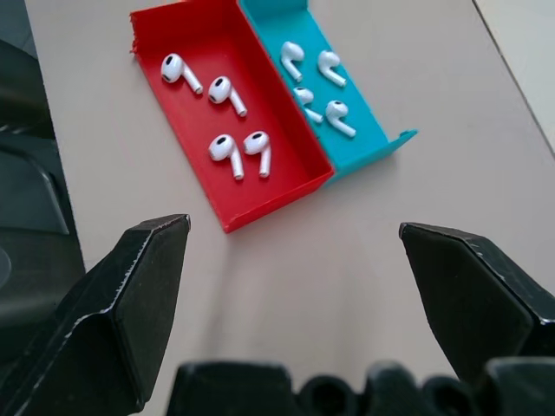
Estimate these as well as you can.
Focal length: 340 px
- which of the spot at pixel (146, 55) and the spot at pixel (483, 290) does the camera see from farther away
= spot at pixel (146, 55)
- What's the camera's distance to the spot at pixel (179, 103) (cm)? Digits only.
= 24
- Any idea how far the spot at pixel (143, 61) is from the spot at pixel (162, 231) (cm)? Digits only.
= 20
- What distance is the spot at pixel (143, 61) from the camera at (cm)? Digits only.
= 24
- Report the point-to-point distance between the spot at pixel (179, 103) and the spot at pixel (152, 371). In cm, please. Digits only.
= 20
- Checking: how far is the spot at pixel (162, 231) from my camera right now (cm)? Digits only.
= 8
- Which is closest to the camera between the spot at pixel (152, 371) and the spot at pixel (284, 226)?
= spot at pixel (152, 371)
